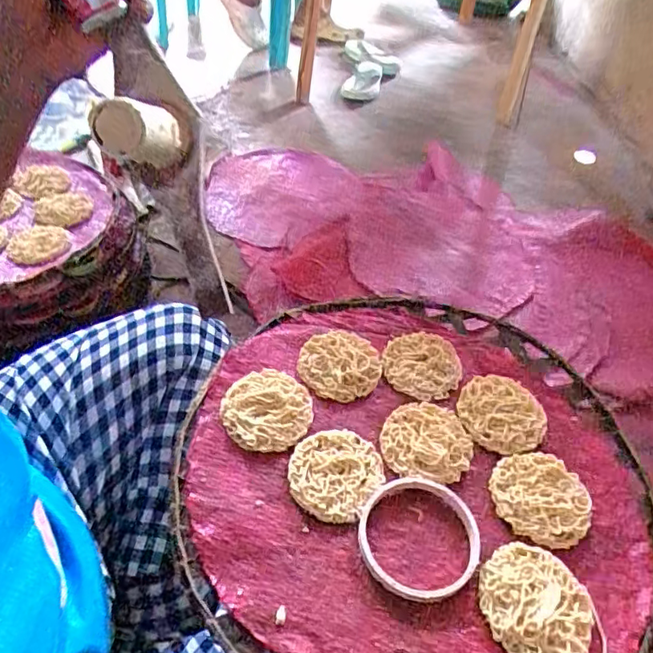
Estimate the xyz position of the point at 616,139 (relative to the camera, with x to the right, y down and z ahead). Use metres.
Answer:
(0.717, -0.463, 1.349)

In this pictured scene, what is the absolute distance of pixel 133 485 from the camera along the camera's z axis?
49.1 centimetres

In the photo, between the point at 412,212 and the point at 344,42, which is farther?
the point at 344,42

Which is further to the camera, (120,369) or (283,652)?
(120,369)

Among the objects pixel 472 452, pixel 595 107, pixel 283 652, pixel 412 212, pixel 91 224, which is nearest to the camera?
pixel 283 652

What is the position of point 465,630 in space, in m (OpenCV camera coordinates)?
(0.093, 0.202, 0.363)

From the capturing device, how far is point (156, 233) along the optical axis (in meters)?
0.98

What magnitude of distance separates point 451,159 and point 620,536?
909 mm

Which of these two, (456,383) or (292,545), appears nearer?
(292,545)

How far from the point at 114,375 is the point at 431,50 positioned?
1.37m

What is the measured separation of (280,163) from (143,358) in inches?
28.61

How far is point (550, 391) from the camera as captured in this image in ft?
1.70

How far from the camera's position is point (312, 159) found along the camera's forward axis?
1139 millimetres

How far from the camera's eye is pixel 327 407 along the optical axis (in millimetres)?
481

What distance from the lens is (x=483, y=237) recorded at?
3.301 feet

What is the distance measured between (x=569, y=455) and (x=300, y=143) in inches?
39.81

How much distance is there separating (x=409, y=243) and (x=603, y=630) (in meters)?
0.68

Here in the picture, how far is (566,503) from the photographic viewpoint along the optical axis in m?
0.43

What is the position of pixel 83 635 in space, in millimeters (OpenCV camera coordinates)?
(-151, 192, 338)

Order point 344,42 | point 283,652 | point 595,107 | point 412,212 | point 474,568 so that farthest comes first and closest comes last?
point 344,42, point 595,107, point 412,212, point 474,568, point 283,652

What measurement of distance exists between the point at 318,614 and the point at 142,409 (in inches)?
9.74

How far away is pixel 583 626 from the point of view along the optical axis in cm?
36.2

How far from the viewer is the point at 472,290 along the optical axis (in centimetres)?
92.8
